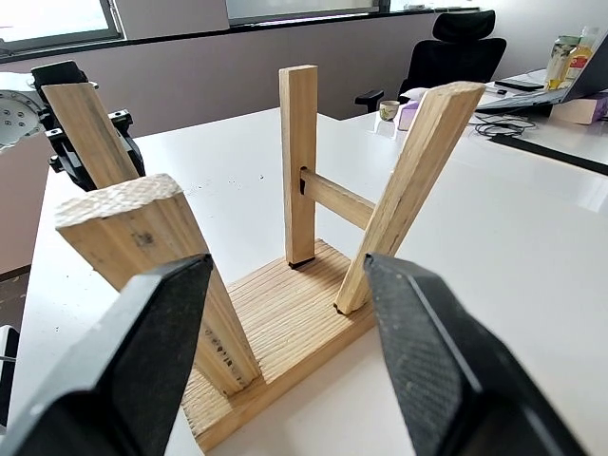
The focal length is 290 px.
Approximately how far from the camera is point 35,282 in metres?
0.383

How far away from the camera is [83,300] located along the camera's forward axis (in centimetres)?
35.6

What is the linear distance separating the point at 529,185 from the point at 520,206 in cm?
8.3

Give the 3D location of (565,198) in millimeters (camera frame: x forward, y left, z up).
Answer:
(465, -432, 75)

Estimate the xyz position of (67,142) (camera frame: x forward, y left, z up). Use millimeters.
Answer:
(263, 211, 94)

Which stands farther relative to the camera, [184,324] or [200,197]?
[200,197]

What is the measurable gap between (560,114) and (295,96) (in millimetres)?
884

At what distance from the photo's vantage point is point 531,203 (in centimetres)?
45.8

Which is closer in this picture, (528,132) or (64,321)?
(64,321)

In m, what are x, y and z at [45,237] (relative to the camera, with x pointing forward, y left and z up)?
(0.465, 0.410, 0.012)

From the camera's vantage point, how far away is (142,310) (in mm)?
64

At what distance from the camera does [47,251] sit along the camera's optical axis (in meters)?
0.434

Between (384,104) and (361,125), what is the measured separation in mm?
86

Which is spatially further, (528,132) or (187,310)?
(528,132)

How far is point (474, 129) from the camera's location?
725mm

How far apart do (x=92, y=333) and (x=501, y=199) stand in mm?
566

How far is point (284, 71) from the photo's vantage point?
0.205 m

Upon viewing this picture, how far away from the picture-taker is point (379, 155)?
0.650 metres

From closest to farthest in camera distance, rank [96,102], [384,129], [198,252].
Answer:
[198,252]
[96,102]
[384,129]

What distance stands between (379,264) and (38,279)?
1.575ft

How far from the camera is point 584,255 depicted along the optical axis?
0.362 meters

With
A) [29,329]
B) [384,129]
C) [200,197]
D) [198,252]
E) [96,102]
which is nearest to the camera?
[198,252]

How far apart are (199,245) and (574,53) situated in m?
1.236
